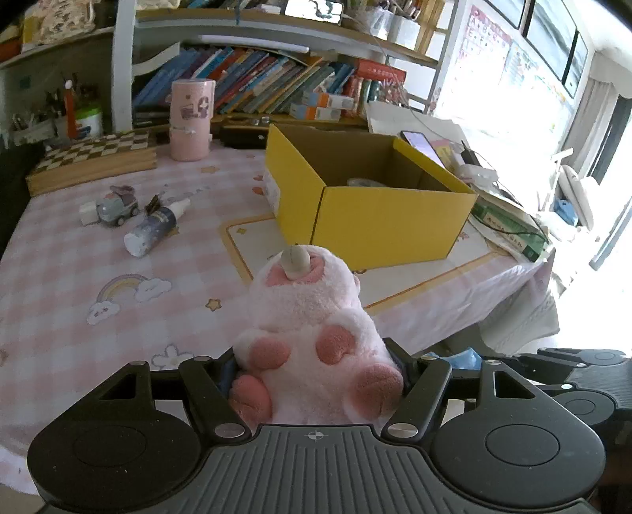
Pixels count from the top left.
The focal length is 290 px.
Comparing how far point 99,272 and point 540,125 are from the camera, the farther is point 540,125.
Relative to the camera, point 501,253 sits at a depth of 494 millimeters.
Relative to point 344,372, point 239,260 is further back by 240 millimeters.
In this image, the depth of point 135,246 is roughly 298 millimeters.
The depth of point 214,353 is 248 millimeters.
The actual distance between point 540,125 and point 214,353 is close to 2914 millimeters.
